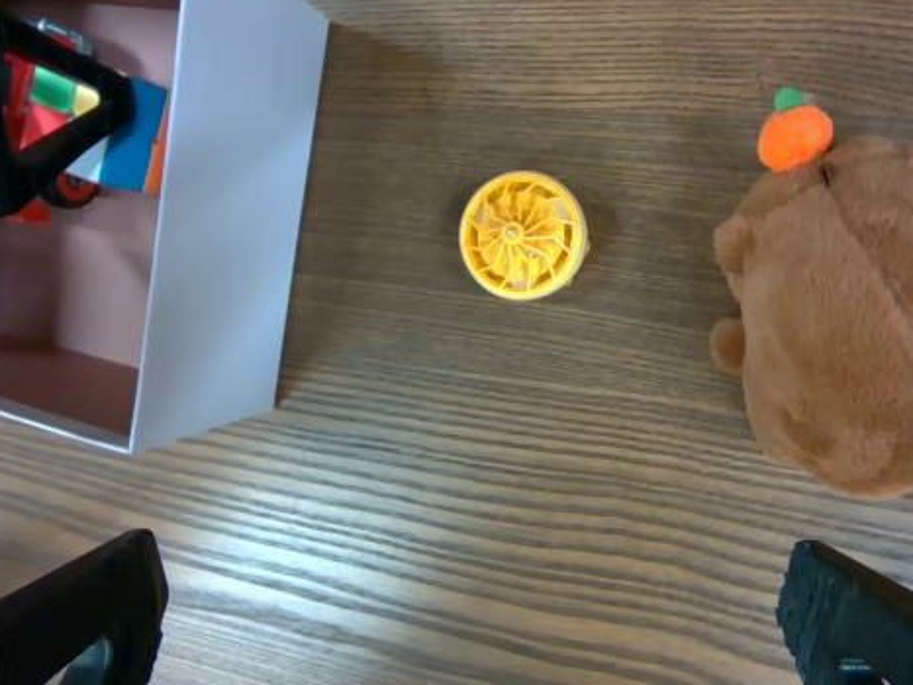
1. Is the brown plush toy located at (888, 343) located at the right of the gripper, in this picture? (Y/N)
Y
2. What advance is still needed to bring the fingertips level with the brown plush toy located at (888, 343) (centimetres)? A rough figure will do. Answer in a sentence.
Along the tool axis, the brown plush toy located at (888, 343) sits beyond the tool tip by 8 cm.
